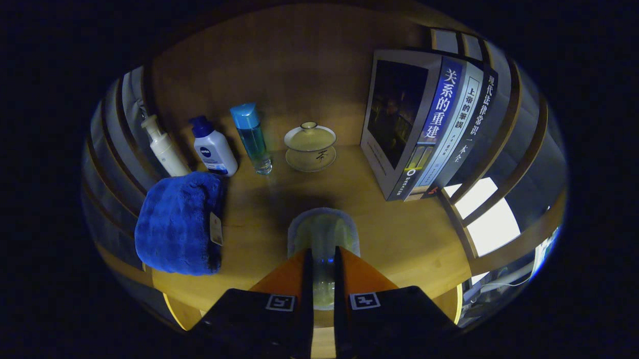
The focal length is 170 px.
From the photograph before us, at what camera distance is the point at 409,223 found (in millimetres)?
216

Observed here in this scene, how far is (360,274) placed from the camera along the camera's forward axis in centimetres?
9.1

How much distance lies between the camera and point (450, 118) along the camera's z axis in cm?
12.2

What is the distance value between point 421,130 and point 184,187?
296 mm

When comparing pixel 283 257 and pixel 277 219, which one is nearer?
pixel 283 257

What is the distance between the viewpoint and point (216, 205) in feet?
0.686

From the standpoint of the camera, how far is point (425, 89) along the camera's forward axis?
0.383 feet

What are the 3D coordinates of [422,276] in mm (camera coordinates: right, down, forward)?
(135, 147, 153)

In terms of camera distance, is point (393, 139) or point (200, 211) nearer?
point (200, 211)

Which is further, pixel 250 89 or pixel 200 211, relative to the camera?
pixel 250 89

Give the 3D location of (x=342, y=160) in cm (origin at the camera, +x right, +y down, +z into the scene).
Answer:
(4.5, -4.3, 31.9)

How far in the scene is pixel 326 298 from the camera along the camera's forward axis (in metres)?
0.112

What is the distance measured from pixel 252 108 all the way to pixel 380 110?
18.7 centimetres

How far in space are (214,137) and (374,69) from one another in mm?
287

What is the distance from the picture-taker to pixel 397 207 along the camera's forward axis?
237 mm

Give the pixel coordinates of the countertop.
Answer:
(411,235)

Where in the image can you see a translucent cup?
[323,235]

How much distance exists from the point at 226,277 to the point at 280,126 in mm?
303

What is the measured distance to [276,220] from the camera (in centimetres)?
22.9
